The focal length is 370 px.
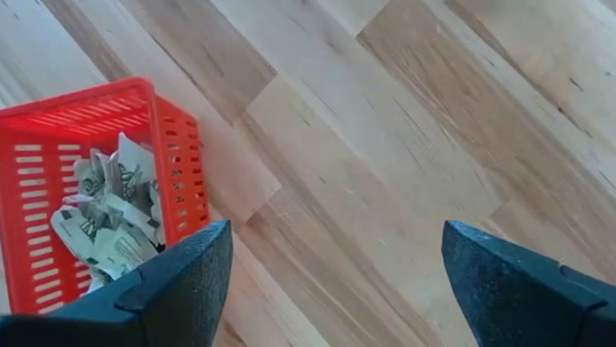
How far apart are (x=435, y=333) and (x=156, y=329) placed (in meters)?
0.183

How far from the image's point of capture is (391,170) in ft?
0.680

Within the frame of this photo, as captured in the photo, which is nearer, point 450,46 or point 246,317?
point 450,46

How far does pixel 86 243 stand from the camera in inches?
9.07

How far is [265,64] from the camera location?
22.4cm

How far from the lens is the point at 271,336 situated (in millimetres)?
232

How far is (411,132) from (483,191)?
0.049 metres

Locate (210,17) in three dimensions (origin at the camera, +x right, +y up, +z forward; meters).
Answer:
(-0.061, 0.097, 0.232)

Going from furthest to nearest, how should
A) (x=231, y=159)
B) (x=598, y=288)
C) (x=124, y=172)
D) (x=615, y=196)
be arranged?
1. (x=231, y=159)
2. (x=124, y=172)
3. (x=615, y=196)
4. (x=598, y=288)

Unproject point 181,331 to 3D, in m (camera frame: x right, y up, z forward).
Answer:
(-0.025, -0.031, 0.073)

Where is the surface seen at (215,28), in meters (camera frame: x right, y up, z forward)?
(-0.057, 0.091, 0.231)

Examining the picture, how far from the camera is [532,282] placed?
7.0 cm

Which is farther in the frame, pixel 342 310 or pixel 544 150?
pixel 342 310

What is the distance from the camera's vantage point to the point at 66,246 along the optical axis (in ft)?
0.746

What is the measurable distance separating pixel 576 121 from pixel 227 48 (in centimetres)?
19.5

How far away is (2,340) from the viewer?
36 millimetres

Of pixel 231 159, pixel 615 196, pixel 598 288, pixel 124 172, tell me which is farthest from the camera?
pixel 231 159

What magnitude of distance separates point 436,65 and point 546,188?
83mm

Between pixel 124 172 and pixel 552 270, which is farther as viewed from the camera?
pixel 124 172

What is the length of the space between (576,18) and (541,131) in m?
0.056

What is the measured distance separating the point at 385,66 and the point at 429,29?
30mm

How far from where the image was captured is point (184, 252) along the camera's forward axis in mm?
83

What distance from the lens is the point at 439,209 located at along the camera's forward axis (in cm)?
20.2
